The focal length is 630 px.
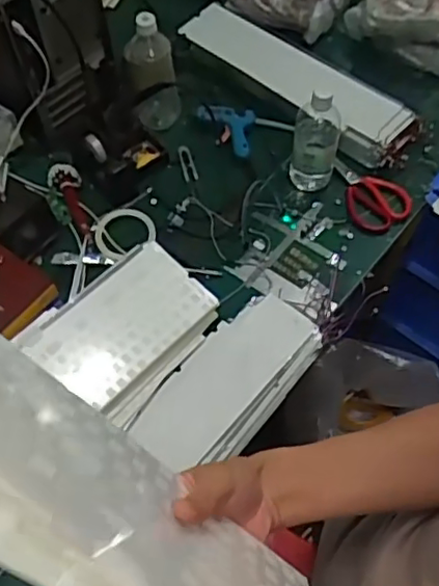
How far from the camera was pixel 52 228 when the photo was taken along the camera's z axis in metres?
1.04

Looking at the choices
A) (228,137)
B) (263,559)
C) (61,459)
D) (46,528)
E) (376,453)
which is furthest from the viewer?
(228,137)

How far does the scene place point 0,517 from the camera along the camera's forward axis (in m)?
0.27

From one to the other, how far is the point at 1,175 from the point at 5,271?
8.01 inches

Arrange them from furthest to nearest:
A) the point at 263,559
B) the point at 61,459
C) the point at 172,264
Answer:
1. the point at 172,264
2. the point at 263,559
3. the point at 61,459

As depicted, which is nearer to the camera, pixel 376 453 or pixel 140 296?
pixel 376 453

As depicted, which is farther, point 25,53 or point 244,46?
point 244,46

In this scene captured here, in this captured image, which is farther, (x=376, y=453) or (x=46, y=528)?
(x=376, y=453)

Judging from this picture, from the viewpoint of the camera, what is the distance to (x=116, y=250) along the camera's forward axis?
106.3 centimetres

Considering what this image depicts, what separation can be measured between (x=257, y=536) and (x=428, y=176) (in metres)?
0.84

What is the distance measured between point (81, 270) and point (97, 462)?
69.2 centimetres

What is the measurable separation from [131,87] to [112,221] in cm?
29.6

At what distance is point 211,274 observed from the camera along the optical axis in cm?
101.2

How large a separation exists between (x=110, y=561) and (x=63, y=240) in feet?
2.69

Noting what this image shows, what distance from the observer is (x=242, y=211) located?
42.14 inches

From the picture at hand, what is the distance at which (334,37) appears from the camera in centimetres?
124.4

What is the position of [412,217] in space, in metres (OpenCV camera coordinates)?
(0.318, -0.117, 1.059)

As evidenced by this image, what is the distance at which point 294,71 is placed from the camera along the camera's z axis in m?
1.19

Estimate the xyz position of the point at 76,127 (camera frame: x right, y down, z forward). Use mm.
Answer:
(-245, -274, 1171)

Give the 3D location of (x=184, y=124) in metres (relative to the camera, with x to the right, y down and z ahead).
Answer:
(-0.059, -0.280, 1.166)

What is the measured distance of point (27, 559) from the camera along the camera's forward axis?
10.73 inches

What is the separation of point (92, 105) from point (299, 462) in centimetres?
84.7

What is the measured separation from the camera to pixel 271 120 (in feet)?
3.85
